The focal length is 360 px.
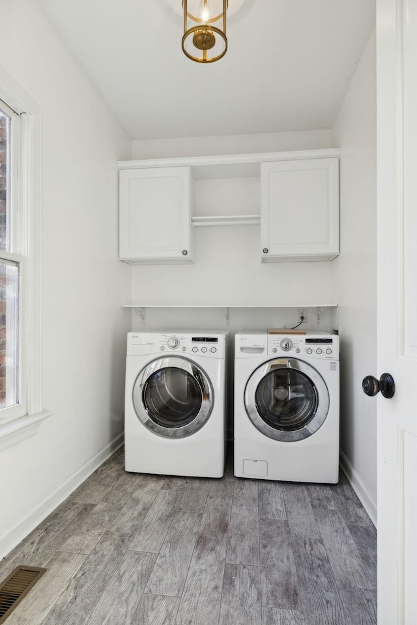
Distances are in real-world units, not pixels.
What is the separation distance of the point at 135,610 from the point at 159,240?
2143 millimetres

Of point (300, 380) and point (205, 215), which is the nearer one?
point (300, 380)

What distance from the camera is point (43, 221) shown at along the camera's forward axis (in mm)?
1800

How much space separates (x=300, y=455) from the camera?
2.20m

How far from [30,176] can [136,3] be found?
0.95m

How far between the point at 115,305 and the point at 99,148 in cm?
108

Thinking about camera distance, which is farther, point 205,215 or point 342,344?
point 205,215

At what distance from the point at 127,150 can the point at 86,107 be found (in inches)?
29.4

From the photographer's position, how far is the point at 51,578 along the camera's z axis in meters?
1.40

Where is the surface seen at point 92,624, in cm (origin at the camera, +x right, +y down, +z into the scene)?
(-39, 103, 120)

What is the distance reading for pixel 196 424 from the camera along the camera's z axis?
2.28 metres

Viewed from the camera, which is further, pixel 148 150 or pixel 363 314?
pixel 148 150

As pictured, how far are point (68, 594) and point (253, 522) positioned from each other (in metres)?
0.87

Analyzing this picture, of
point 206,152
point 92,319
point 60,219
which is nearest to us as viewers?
point 60,219

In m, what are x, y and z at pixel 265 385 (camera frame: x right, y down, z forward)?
(0.36, 0.46, 2.29)

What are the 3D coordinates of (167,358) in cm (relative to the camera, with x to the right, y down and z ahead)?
(-27, 29, 232)

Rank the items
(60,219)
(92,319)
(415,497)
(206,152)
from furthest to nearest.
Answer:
1. (206,152)
2. (92,319)
3. (60,219)
4. (415,497)

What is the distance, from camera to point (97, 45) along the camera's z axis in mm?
1972

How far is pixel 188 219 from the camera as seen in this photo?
267cm

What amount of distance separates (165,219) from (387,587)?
7.85 feet

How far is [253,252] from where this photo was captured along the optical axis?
2977mm

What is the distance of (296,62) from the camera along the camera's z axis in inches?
81.8

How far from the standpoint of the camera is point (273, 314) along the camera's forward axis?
296cm
